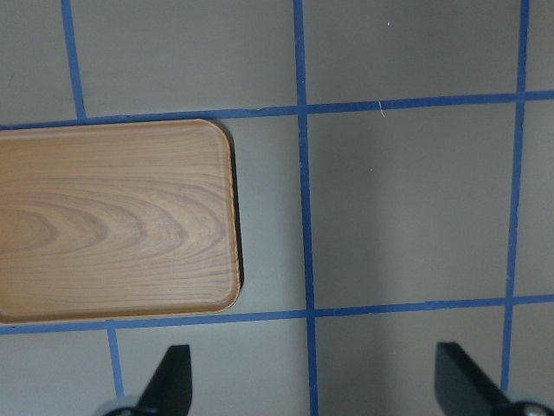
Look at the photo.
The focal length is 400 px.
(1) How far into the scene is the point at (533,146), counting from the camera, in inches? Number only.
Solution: 17.7
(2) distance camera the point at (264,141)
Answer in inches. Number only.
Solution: 17.5
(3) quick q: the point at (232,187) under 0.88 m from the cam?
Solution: Yes
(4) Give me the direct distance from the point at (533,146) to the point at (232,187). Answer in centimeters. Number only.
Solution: 34.2
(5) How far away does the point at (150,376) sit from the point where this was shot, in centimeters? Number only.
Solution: 49.7
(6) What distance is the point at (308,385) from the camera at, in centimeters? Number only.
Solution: 50.2
